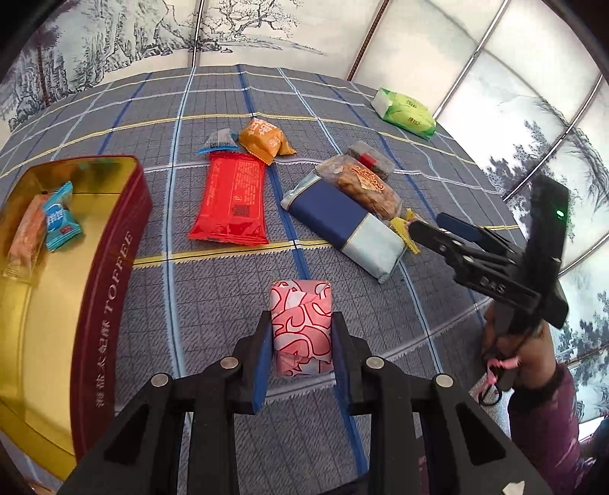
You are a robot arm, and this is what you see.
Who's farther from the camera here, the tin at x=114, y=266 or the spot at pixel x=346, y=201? the spot at pixel x=346, y=201
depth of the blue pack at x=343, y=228 7.9in
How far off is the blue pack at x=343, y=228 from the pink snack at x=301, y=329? 4.5in
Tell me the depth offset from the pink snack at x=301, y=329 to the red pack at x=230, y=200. 3.0in
